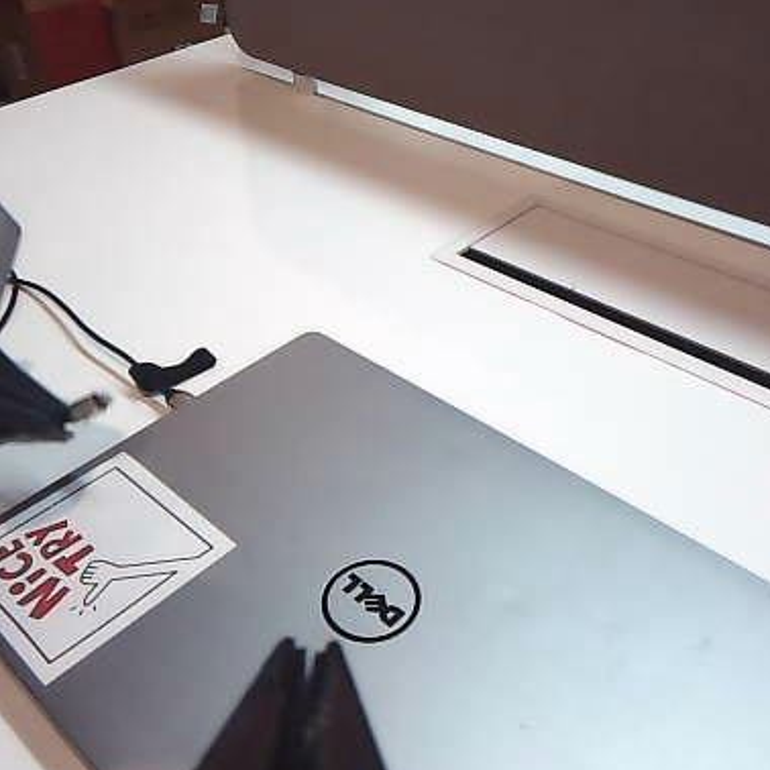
[request] How far to the side of the end effector does the silver laptop lie?
[reply] Approximately 61 mm right.
[request] How far ahead, along the approach direction, is the silver laptop from the gripper fingers?
[reply] Looks like 174 mm.
